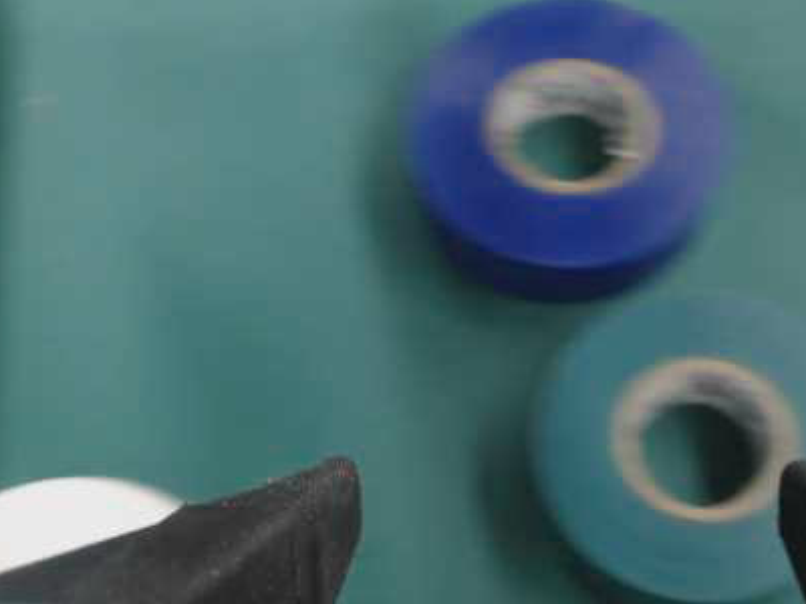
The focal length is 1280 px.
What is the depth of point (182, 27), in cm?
32.2
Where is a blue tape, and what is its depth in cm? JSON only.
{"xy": [543, 244], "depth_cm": 28.6}
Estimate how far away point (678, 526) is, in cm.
26.4
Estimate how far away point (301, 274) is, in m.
0.30
